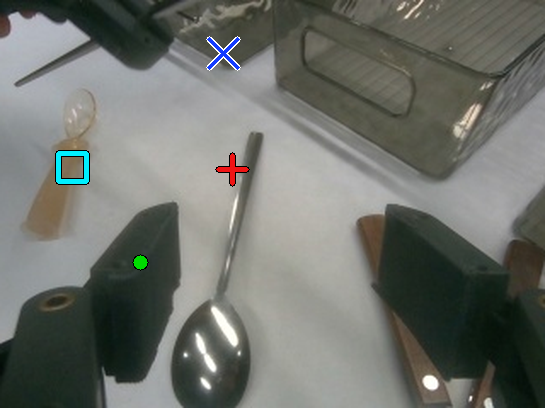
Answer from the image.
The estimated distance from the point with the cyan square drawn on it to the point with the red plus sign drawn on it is 0.113 m.
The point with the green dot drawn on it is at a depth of 0.069 m.
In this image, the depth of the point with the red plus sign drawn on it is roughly 0.249 m.
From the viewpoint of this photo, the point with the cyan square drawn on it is 0.249 m away.
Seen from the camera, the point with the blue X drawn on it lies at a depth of 0.307 m.
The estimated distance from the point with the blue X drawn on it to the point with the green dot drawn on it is 0.275 m.
